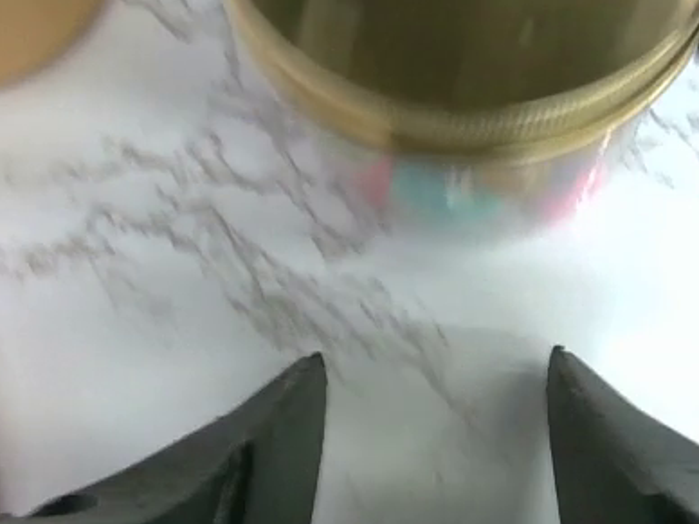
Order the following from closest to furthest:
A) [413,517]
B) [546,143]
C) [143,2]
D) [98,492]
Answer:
[98,492] < [546,143] < [413,517] < [143,2]

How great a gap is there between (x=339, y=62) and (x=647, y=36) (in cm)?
4.7

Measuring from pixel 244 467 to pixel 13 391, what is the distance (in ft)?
0.324

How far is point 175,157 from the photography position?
17.9 cm

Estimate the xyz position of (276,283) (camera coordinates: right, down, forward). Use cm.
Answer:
(-1.6, 0.5, 16.6)

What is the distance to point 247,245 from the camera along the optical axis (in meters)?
0.169

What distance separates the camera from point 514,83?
105 millimetres

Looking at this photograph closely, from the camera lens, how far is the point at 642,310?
5.89 inches

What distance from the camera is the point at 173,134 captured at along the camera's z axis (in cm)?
18.1

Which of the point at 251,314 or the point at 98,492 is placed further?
the point at 251,314

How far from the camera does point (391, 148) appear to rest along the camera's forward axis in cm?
10.9

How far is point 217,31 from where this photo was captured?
188 mm

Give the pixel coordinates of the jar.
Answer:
[568, 191]

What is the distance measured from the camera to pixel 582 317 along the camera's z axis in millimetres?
151

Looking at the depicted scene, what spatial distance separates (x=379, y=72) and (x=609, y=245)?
0.075 metres

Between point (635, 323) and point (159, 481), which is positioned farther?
point (635, 323)

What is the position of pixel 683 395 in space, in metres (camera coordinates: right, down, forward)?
(0.072, 0.029, 0.143)

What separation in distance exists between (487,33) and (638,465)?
67 mm
